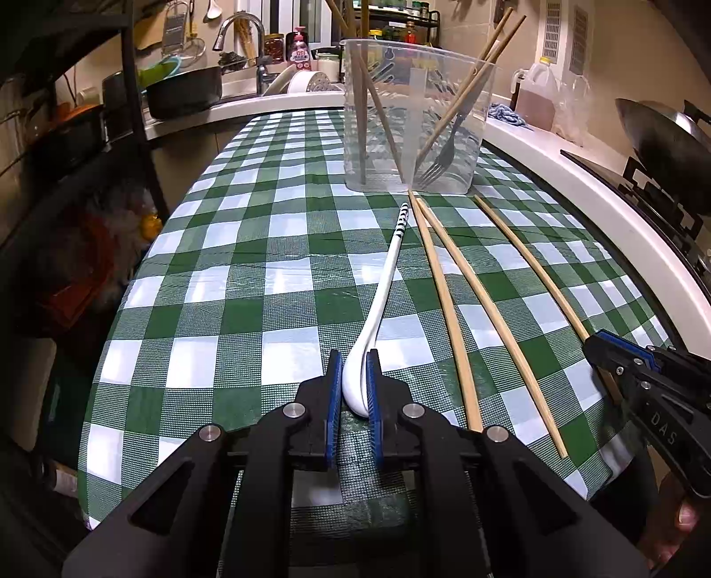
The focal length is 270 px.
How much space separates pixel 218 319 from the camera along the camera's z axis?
0.148 metres

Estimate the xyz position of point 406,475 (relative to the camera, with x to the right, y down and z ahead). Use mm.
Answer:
(21, 79, 95)

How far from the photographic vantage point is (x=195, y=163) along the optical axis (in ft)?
2.024

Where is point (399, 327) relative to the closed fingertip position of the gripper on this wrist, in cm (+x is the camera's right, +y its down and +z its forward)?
(2.4, -1.4, 2.0)

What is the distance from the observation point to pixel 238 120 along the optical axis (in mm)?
563

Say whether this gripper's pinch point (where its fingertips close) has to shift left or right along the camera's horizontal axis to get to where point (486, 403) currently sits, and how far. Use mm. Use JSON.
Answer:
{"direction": "right", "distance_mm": 64}

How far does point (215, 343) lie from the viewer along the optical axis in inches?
5.37

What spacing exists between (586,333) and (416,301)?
0.132 metres

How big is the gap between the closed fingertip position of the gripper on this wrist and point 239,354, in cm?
6.2

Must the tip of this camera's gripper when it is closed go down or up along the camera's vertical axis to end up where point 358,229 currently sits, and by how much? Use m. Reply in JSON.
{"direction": "up", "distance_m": 0.082}

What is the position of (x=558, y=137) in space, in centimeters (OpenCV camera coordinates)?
(60.2, -45.1, 55.1)

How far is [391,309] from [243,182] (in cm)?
23.4

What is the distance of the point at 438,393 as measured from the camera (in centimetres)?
12.2

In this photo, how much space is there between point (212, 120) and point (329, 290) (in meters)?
0.674

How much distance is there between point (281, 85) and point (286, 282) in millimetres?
855

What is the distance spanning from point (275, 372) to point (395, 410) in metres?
0.071

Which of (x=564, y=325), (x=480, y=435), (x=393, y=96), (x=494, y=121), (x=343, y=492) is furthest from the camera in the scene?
(x=494, y=121)

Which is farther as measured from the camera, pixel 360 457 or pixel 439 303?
pixel 439 303

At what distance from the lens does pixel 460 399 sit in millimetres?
119

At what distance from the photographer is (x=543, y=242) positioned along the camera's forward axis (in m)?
0.218

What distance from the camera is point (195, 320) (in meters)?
0.145

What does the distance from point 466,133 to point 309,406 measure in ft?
0.906

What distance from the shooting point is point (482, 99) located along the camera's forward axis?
0.201 m

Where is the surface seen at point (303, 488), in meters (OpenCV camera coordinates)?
(-0.022, 0.082, 0.090)

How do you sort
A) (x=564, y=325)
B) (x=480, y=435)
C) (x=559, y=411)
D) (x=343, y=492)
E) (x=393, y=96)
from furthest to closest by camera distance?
(x=393, y=96)
(x=564, y=325)
(x=559, y=411)
(x=343, y=492)
(x=480, y=435)

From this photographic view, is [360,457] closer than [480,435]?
No
